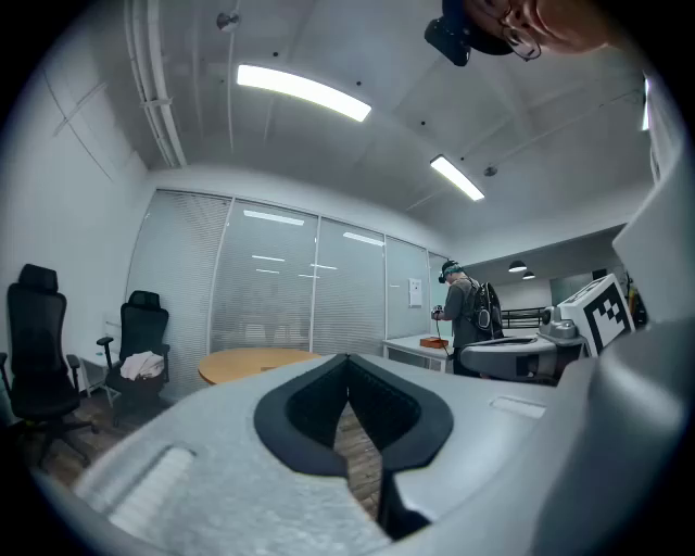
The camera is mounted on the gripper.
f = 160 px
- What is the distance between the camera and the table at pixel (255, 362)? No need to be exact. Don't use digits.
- One hundred five centimetres.
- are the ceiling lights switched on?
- Yes, the ceiling lights are on.
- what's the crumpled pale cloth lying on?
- a black office chair
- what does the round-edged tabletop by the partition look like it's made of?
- It looks like wood or a wood-effect laminate.
